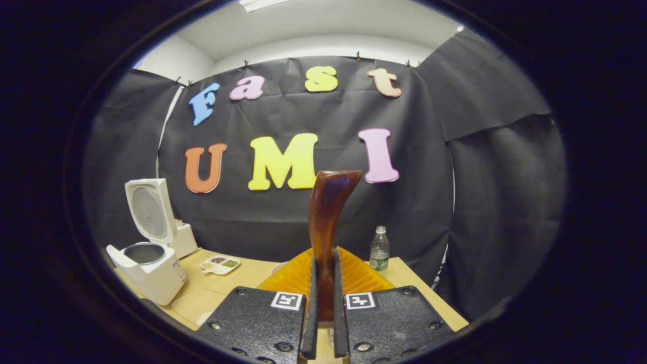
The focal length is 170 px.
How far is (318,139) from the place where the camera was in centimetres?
76.9

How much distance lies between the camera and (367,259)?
721mm

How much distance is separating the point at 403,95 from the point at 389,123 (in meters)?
0.287

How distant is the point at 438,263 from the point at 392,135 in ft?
2.969

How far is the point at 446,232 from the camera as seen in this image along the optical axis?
2.299 feet

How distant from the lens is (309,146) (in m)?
0.764

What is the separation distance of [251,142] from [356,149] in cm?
52.7

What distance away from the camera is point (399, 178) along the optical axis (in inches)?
29.18

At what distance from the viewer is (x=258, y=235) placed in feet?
2.330

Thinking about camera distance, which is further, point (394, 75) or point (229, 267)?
point (394, 75)

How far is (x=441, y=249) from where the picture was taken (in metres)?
0.701

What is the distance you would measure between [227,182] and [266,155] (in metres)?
0.258

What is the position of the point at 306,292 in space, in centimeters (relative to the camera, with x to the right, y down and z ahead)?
(-0.9, 6.4, 6.7)

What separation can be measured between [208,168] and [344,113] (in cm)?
81.0

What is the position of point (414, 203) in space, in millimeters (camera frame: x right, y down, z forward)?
(464, 104, 730)

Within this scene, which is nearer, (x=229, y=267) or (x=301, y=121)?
(x=229, y=267)

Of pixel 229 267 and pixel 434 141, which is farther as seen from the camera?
pixel 434 141

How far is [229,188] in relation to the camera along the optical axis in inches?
28.57

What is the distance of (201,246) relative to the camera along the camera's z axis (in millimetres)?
679

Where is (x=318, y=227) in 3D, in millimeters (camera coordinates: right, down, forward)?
(-3, 28, 92)

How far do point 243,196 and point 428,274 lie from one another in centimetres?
119.7
